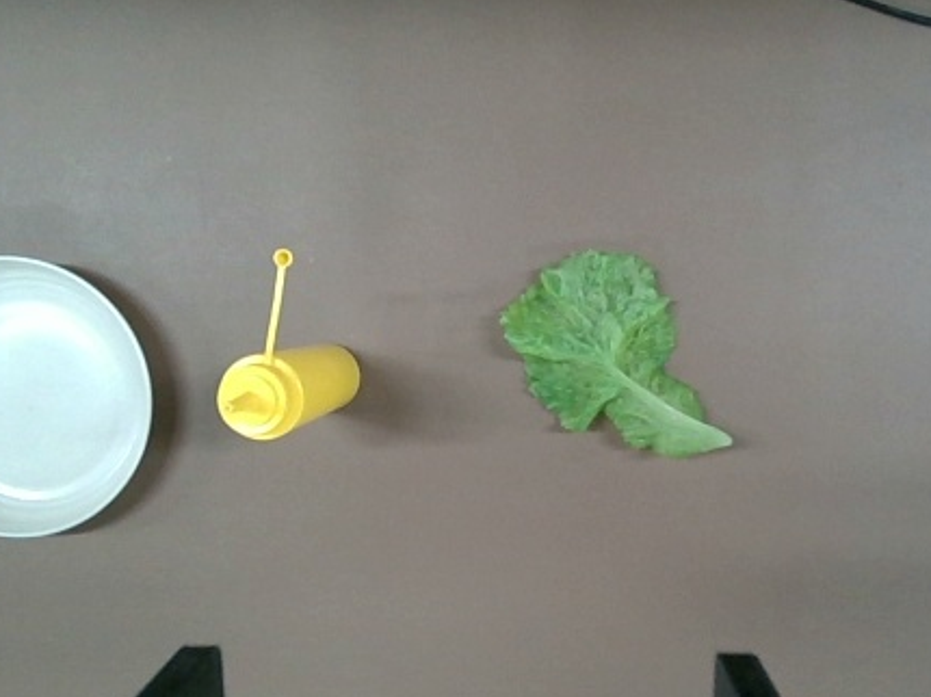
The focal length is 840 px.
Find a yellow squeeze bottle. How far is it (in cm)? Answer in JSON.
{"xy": [273, 390], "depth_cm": 44.9}
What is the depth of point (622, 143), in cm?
58.2
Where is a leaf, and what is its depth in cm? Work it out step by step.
Position in the image: (592, 330)
Edges: (560, 260), (644, 446)
Apparent size = √((644 - 560)² + (446 - 260)²) = 204 px
Physical size ≈ 14.0 cm
Depth = focal length · physical size / apparent size = 840 · 14.0 / 204 = 57.6 cm
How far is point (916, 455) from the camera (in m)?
0.591
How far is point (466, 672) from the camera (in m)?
0.612
